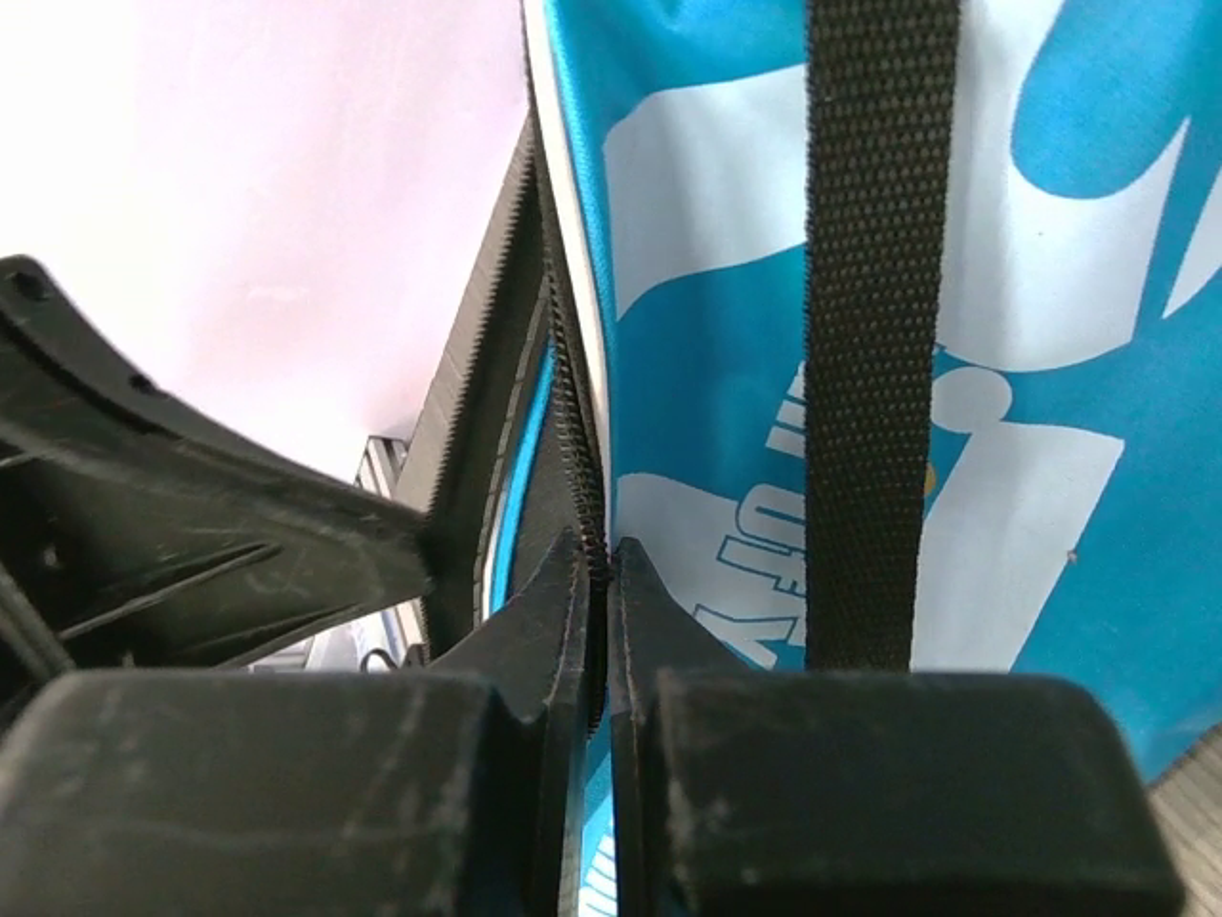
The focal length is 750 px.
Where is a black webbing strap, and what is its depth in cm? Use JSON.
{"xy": [881, 77], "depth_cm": 12.2}
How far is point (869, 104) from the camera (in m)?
0.123
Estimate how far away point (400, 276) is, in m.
0.568
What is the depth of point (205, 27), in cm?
42.5
